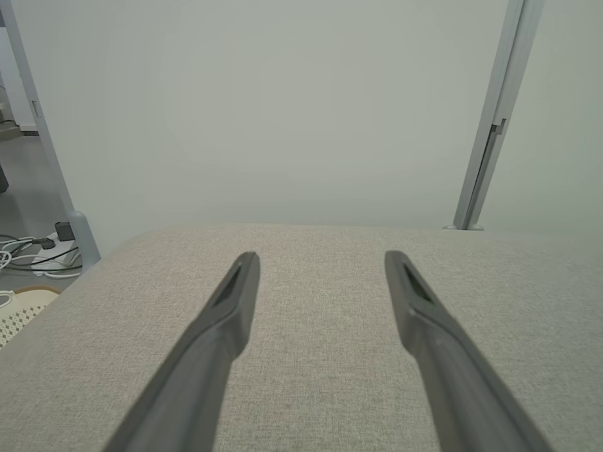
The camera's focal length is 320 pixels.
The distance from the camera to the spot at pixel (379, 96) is 66.2 cm.
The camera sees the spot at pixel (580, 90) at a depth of 61.5 cm.
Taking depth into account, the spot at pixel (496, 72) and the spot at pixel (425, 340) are 75.2 cm apart.
